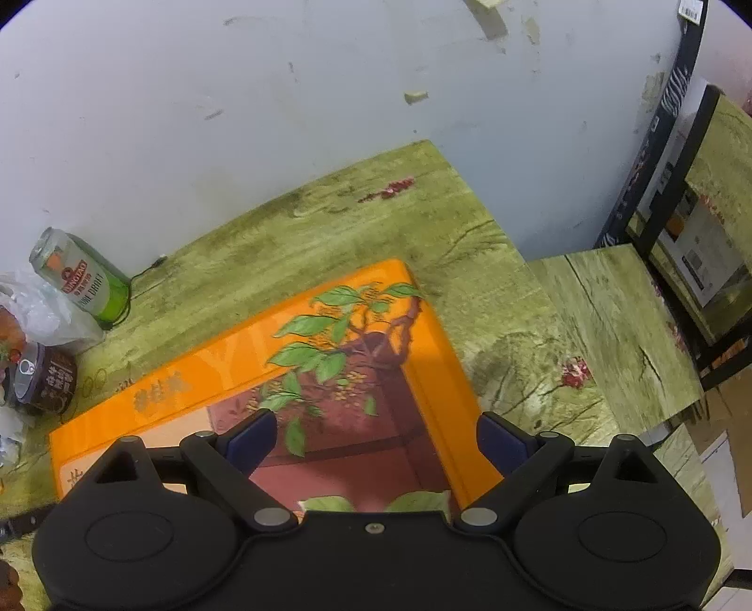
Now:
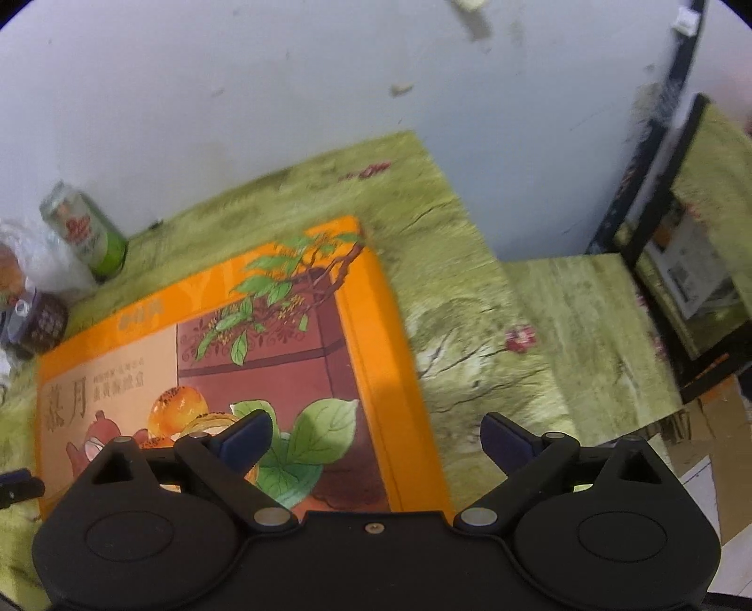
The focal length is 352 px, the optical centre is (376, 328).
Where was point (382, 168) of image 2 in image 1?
[405, 186]
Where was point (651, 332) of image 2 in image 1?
[669, 322]
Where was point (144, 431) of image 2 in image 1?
hidden
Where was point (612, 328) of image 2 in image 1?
[632, 322]
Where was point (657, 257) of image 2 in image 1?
[670, 246]
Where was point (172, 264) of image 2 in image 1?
[185, 308]
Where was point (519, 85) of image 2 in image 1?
[534, 84]
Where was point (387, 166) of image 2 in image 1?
[409, 183]
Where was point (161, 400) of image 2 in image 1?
hidden
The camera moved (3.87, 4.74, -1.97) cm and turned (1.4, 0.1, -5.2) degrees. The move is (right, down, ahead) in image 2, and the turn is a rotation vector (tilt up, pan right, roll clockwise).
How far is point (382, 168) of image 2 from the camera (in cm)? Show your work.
Same point in image 1: (405, 186)
Lens distortion: too large to triangulate
Depth by eye ≈ 40.1 cm
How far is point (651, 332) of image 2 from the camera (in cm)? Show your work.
Same point in image 1: (669, 322)
Lens distortion: too large to triangulate
Depth by eye ≈ 54.9 cm
